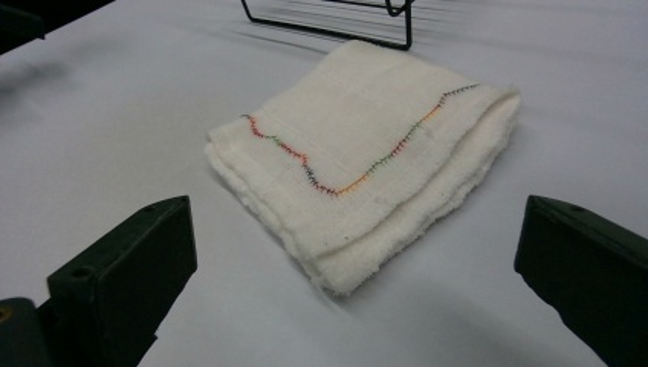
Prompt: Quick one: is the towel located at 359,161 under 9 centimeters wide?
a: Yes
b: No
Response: b

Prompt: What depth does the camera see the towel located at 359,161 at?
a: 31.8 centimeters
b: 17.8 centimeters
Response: b

